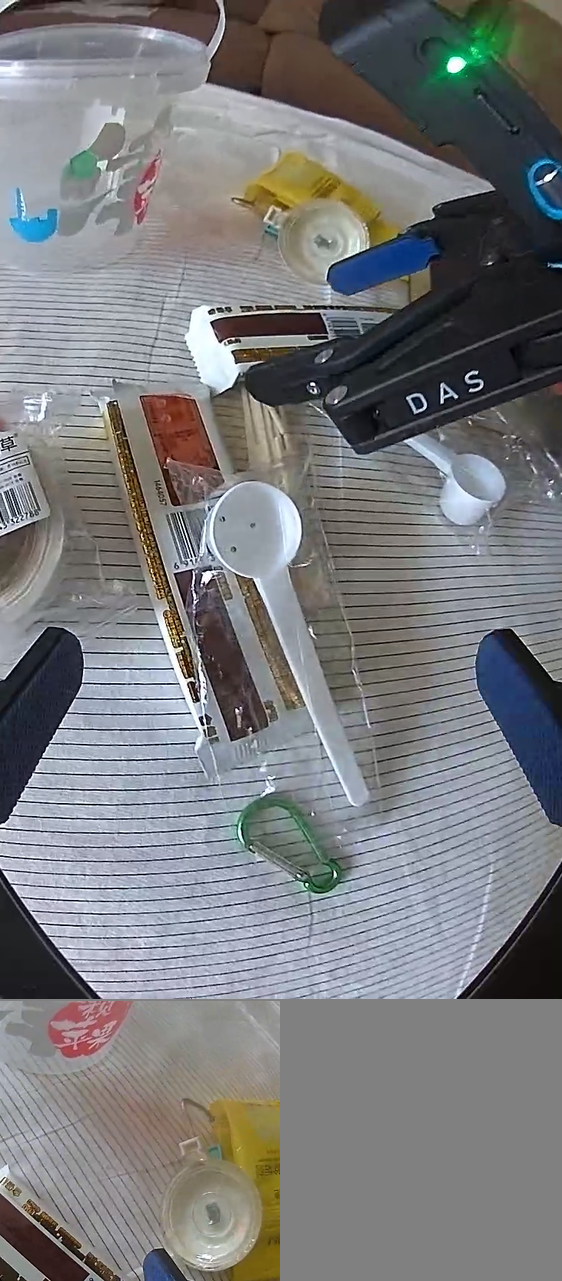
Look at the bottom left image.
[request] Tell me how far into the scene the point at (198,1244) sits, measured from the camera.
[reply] 13 cm
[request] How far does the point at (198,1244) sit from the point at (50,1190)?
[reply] 7 cm
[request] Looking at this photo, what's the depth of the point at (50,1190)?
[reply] 13 cm
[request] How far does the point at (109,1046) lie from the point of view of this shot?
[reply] 16 cm
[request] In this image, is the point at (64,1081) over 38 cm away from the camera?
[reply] no
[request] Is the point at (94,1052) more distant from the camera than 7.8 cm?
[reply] yes
